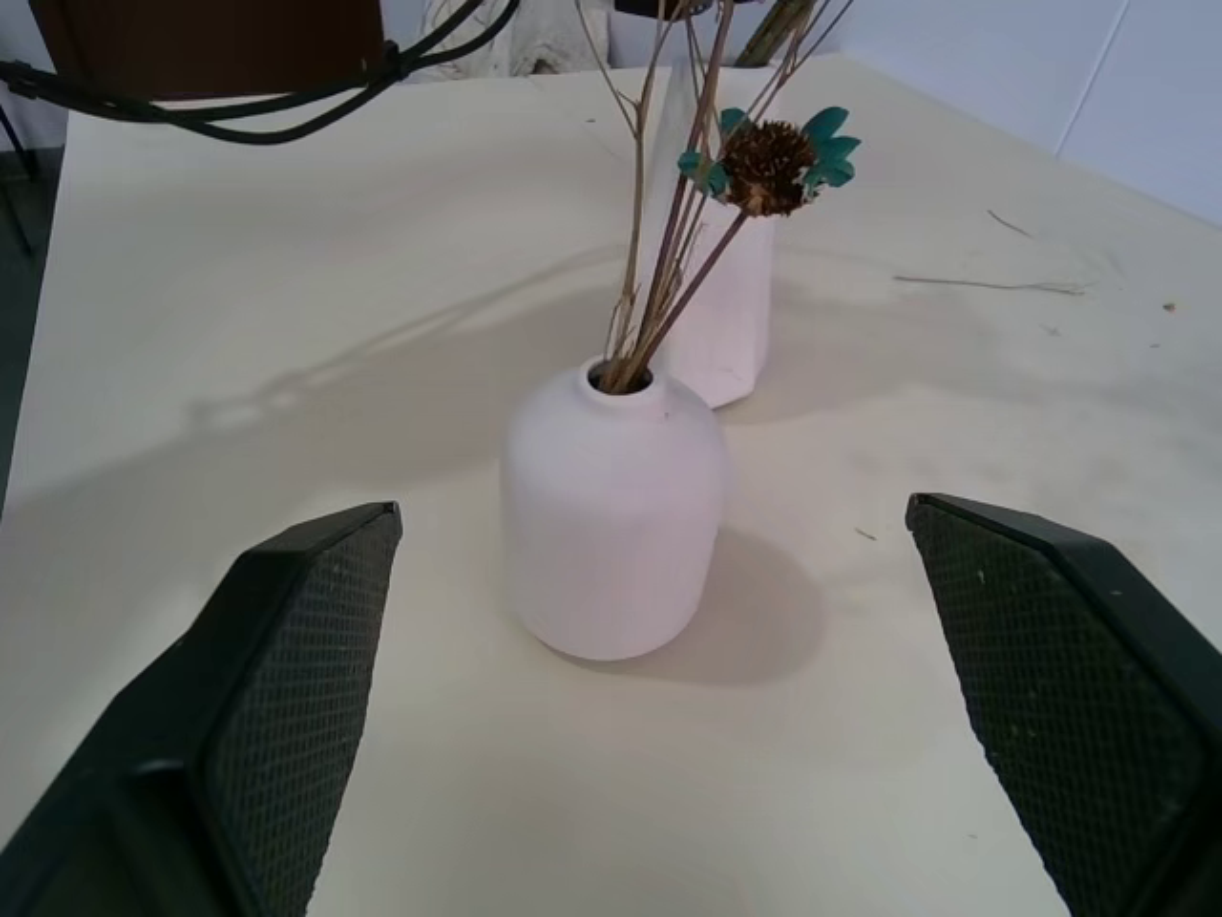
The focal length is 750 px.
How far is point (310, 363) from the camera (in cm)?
37.6
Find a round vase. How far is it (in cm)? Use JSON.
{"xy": [613, 478], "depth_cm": 20.8}
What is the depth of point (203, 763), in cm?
5.6
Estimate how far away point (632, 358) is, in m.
0.216
